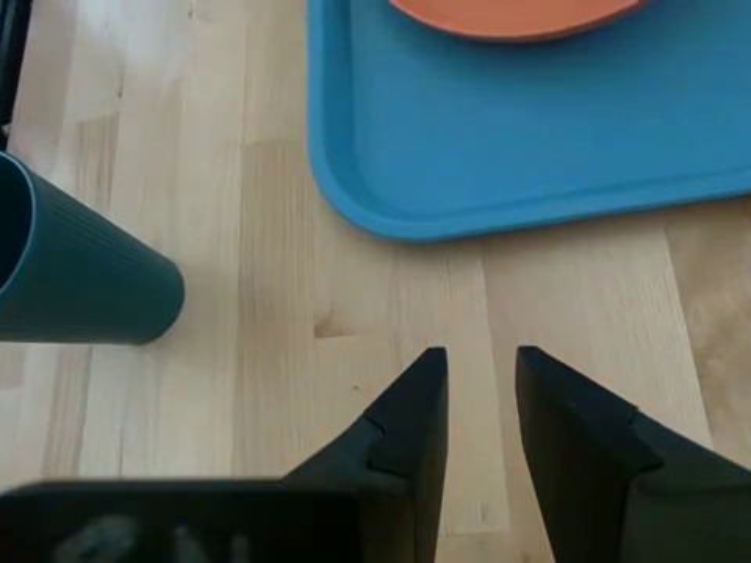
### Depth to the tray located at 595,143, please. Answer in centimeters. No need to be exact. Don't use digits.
twenty-seven centimetres

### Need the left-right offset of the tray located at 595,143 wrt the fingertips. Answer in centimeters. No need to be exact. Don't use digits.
right seven centimetres

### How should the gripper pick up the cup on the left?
Close the jaws gently around its sides, without squeezing hard enough to crush or tip it.

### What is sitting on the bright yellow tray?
The tray is blue, not yellow, and an orange dish is sitting on it.

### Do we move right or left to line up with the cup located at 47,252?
left

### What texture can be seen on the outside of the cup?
Fine ridges running along its length

